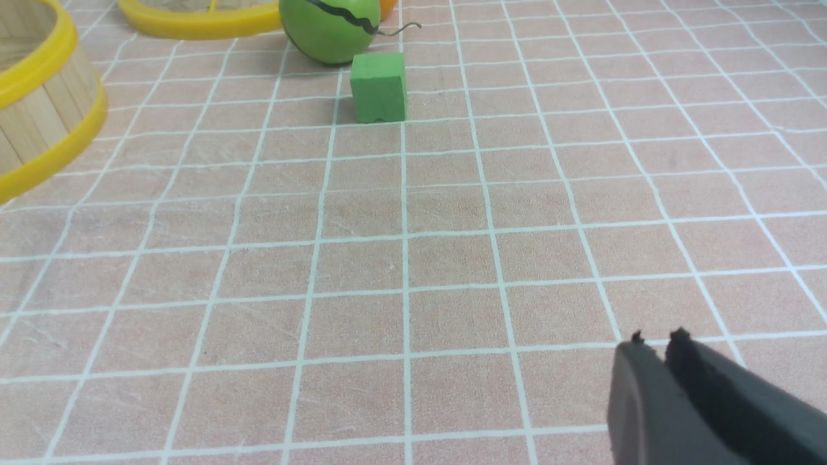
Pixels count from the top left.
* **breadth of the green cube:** 4cm.
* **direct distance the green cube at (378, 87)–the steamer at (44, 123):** 21cm.
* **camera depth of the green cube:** 39cm.
